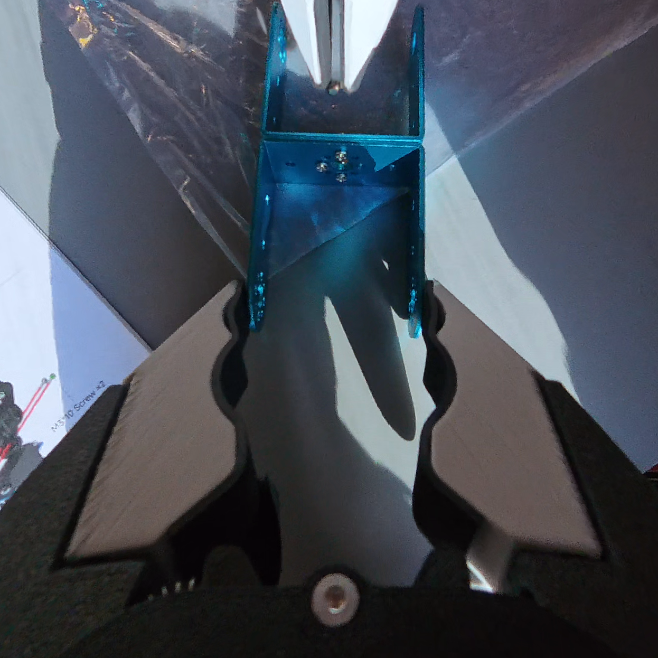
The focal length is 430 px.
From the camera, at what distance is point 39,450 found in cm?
14.8

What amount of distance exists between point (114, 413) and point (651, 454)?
0.538 ft

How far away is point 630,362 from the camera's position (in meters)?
0.149

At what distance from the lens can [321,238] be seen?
0.532 feet

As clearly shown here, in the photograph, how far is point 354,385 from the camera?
0.493ft

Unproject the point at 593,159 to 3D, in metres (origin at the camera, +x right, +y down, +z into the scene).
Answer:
(0.106, -0.068, 0.166)

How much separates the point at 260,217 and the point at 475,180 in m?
0.086

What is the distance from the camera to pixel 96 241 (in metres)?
0.165

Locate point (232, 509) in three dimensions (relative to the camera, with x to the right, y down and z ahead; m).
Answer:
(-0.016, 0.029, 0.070)

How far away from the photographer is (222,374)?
95mm

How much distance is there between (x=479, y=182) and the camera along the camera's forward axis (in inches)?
6.51

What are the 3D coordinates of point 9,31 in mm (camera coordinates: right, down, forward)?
(-137, -129, 187)

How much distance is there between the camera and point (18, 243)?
0.540ft

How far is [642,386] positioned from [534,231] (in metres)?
0.067

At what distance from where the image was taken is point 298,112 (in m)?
0.173
